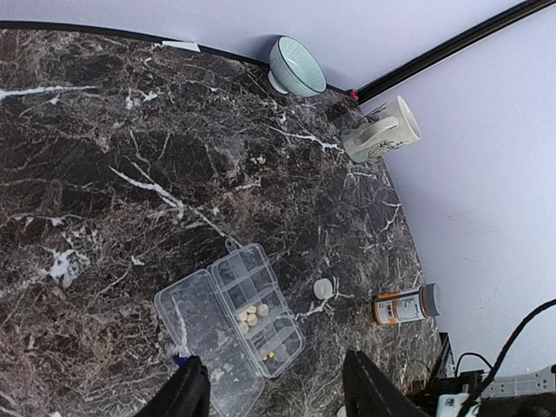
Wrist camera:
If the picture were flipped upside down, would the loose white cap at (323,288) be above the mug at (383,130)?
Yes
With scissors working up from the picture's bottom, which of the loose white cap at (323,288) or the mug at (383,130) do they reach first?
The loose white cap
